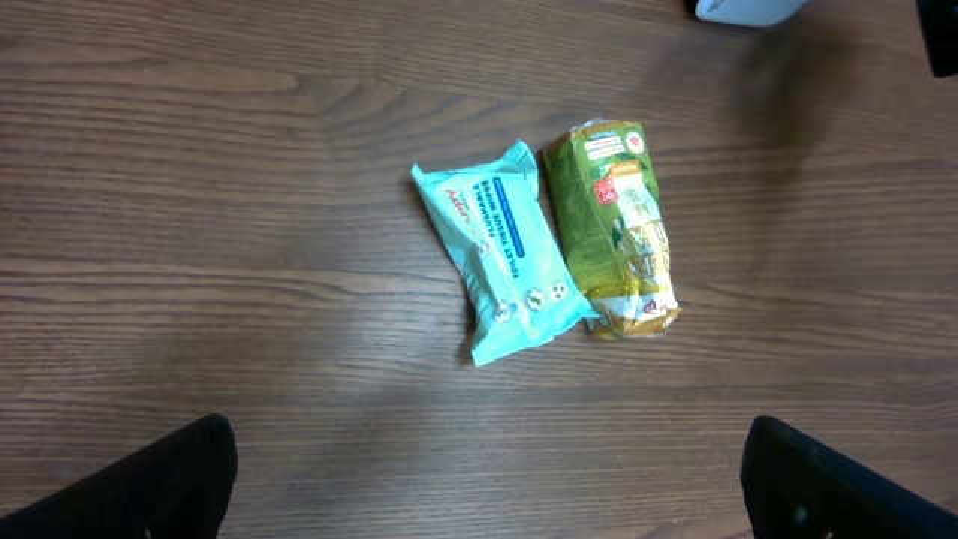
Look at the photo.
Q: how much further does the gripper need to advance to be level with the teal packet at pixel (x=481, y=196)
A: It's 20.5 cm.
